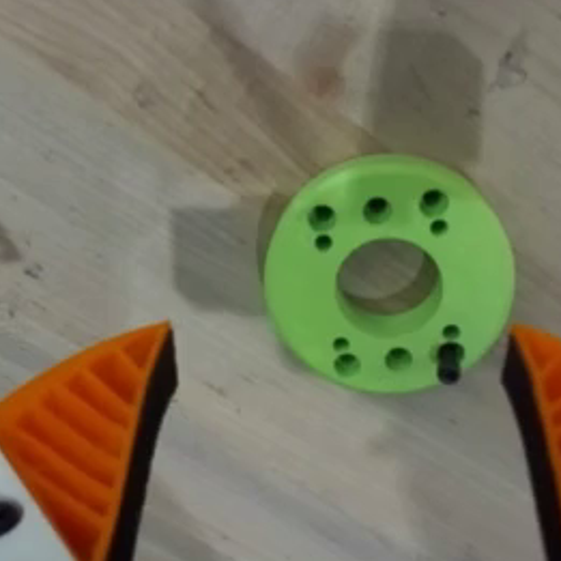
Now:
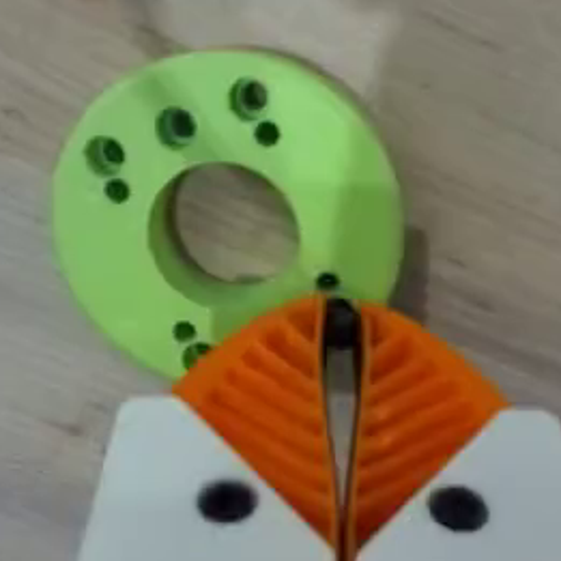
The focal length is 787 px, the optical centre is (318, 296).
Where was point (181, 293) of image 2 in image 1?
[346, 318]
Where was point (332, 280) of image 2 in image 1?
[455, 330]
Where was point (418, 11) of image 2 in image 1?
[553, 159]
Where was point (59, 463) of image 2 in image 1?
[202, 412]
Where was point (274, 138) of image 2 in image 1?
[442, 231]
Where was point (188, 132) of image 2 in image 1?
[384, 214]
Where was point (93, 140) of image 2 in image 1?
[317, 207]
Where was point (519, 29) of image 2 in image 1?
out of view
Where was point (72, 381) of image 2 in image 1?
[230, 357]
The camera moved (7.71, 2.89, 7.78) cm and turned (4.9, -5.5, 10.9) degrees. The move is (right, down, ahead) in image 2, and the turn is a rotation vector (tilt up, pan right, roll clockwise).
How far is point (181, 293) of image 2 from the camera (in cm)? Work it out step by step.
In image 1: (346, 318)
Lens distortion: small
With the camera's turn undone = (346, 318) rotated by (-4.9, 5.5, -10.9) degrees = (432, 373)
Shift in x = 432 - 181 = 251 px
Pixels from centre = 432 - 318 = 114 px
Depth = (focal length * move right - pixels from centre * move ahead) / shift = (787 * 7.71 - 114 * 7.78) / 251 = (6067.77 - 886.92) / 251 = 5180.85 / 251 = 20.6 cm
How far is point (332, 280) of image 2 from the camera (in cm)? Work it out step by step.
In image 1: (455, 330)
Lens distortion: small
With the camera's turn undone = (455, 330) rotated by (-4.9, 5.5, -10.9) degrees = (546, 364)
Shift in x = 546 - 332 = 214 px
Pixels from centre = 546 - 318 = 228 px
Depth = (focal length * move right - pixels from centre * move ahead) / shift = (787 * 7.71 - 228 * 7.78) / 214 = (6067.77 - 1773.84) / 214 = 4293.93 / 214 = 20.1 cm
